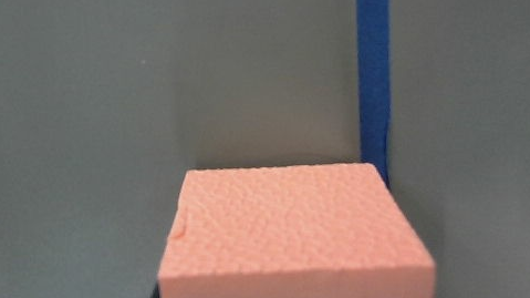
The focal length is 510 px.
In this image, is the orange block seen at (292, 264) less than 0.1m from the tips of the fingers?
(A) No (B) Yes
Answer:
B
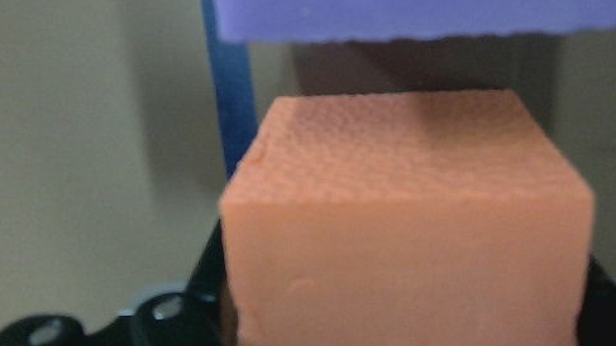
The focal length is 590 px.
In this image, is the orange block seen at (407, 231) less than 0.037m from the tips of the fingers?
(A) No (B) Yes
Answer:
A
